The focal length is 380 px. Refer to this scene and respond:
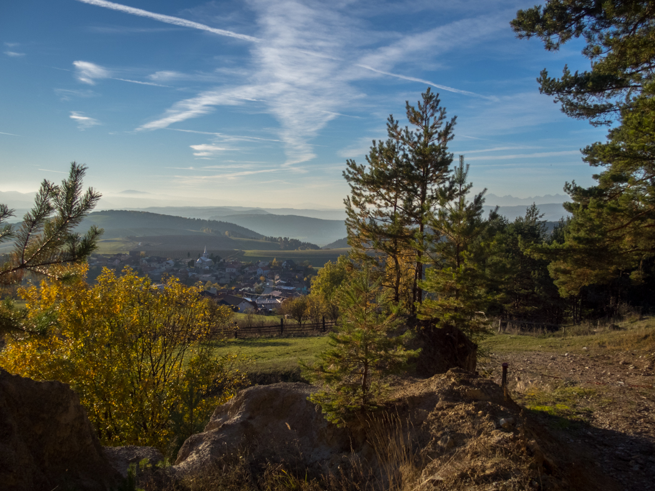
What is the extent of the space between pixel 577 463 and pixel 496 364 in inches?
428

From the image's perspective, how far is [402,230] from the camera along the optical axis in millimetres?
13938

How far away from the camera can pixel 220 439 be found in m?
6.54

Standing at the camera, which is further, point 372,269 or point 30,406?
point 372,269

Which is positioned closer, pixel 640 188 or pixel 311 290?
pixel 640 188

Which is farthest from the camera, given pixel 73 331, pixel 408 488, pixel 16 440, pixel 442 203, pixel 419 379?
pixel 73 331

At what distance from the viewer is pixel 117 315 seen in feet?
41.5

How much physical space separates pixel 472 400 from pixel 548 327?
26.0 m

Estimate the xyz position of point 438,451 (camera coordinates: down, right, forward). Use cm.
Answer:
(261, 141, 473)

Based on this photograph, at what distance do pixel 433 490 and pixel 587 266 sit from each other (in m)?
13.4

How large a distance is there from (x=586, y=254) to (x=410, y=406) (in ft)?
36.9

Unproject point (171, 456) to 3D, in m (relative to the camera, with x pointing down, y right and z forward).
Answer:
(5.01, -3.68, 9.11)

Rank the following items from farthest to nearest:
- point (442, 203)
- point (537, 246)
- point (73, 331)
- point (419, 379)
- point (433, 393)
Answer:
point (537, 246) → point (73, 331) → point (442, 203) → point (419, 379) → point (433, 393)

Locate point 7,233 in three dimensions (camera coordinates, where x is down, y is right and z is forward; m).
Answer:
(-0.13, -3.45, 4.23)

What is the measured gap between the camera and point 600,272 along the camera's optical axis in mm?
14489

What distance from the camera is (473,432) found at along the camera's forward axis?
15.6 ft

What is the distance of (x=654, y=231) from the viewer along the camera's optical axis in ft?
41.0

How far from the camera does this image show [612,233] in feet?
41.4

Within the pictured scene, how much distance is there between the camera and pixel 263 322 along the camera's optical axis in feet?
124

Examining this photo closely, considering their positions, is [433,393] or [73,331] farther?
[73,331]

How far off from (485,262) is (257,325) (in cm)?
2809

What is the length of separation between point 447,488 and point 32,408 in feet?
18.2

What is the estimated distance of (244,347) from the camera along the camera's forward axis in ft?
90.0
